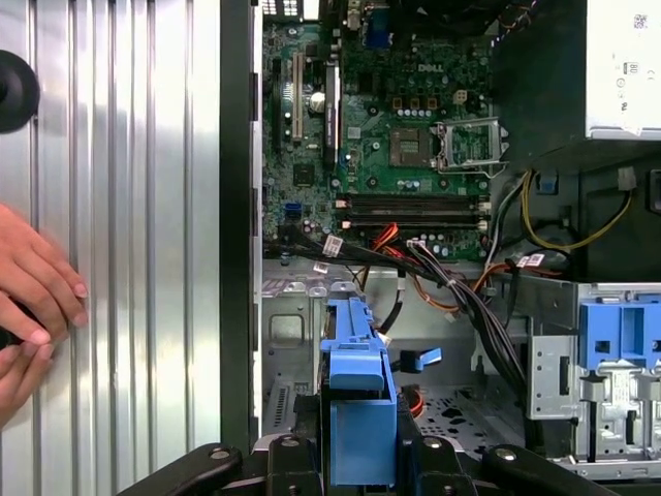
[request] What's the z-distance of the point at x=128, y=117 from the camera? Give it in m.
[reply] Looks like 0.428 metres.
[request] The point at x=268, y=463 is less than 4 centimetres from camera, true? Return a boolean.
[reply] False
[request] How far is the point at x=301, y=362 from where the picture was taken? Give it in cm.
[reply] Its depth is about 43.9 centimetres.
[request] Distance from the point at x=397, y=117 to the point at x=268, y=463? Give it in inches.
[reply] The distance is about 15.3 inches.
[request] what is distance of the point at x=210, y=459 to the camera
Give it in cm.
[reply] I'd say 10.0 centimetres.
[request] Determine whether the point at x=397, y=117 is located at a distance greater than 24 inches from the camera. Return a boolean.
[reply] False
